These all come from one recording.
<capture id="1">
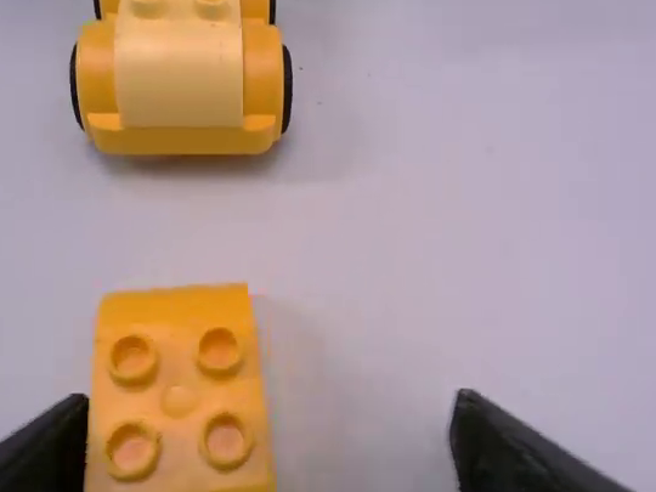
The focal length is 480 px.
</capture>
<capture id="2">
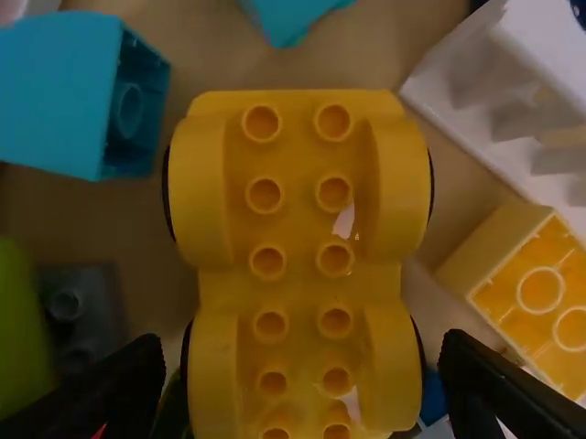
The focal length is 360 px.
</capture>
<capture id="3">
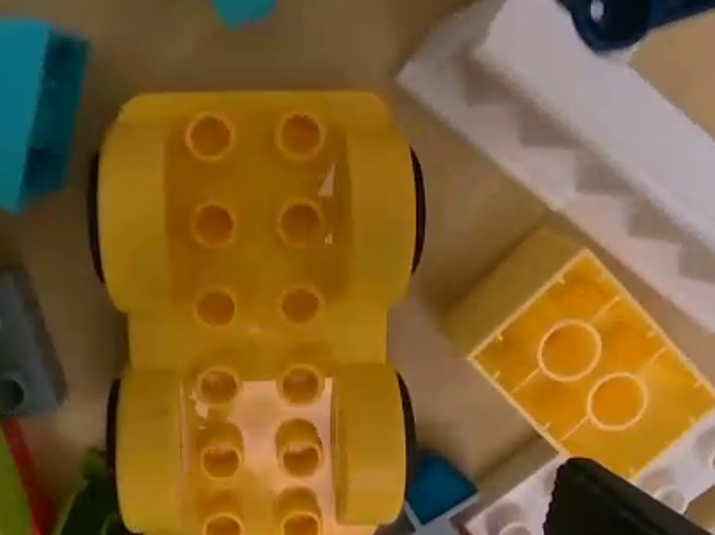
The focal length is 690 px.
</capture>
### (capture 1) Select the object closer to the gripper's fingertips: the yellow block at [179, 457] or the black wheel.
the yellow block

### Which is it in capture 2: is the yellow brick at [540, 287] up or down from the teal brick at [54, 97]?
down

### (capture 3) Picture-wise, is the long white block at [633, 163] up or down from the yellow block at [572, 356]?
up

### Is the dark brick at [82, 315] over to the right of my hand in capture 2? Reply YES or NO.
NO

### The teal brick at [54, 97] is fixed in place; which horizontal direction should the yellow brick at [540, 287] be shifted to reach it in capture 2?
left

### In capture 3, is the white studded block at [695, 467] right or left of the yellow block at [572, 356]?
right

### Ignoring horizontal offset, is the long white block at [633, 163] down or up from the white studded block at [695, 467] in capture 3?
up

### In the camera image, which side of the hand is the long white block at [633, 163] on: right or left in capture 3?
right

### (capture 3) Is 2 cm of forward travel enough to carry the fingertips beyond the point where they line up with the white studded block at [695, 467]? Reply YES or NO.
NO

